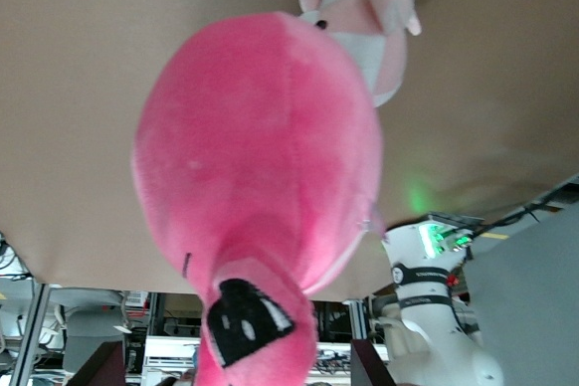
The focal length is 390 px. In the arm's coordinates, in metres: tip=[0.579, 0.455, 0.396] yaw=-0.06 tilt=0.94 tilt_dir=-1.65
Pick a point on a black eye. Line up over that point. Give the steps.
Black eye: pixel (244, 328)
Spot straight below the gripper: (237, 341)
Offset right in the image ~ 0.003 m
Offset up in the image ~ 0.003 m
Image right, in the arm's axes = (cos(yaw), sin(yaw)) = (cos(-0.06), sin(-0.06)) = (0.998, -0.060)
Image up, in the arm's axes = (-sin(yaw), cos(yaw)) = (0.060, 0.998)
Move = offset right * image right + offset up * image up = 0.003 * (0.998, -0.060) + 0.003 * (0.060, 0.998) = (0.003, 0.003) m
Target = tip + move = (0.579, 0.455) + (0.003, 0.003) = (0.582, 0.458) m
Distance to move = sqrt(0.003**2 + 0.003**2) = 0.004 m
Lined up before the move (within 0.02 m)? 0.004 < 0.02, so yes
